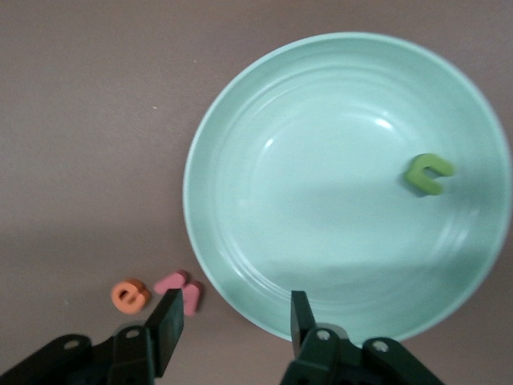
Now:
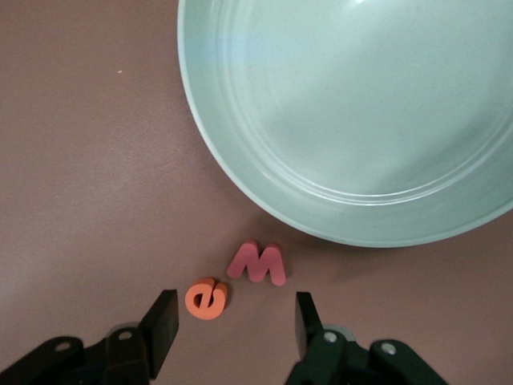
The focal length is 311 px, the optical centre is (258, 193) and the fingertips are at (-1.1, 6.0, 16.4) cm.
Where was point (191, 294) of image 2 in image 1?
[120, 288]
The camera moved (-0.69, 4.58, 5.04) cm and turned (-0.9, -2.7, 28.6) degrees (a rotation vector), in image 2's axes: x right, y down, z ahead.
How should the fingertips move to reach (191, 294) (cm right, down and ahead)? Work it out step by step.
Match in image 1: (120, 288)
Lens distortion: small
Corrected for the turn = (120, 288) rotated by (0.9, 2.7, -28.6) degrees = (197, 331)
Shift in y = 331 - 294 = 37 px
Pixels from centre = 331 - 193 = 138 px
Depth = (focal length * move down - pixels from centre * move ahead) / shift = (311 * 4.58 - 138 * 5.04) / 37 = (1424.38 - 695.52) / 37 = 728.86 / 37 = 19.7 cm
Right of the camera = (x - centre x) * depth / focal length = (191 - 258) * 19.7 / 311 = -4.2 cm
Down from the camera = (y - centre y) * depth / focal length = (294 - 193) * 19.7 / 311 = 6.4 cm
Offset = (right, down, depth) - fingertips = (-4.2, 6.4, 19.7) - (-1.1, 6.0, 16.4) = (-3.1, 0.4, 3.3) cm
Between the fingers? no
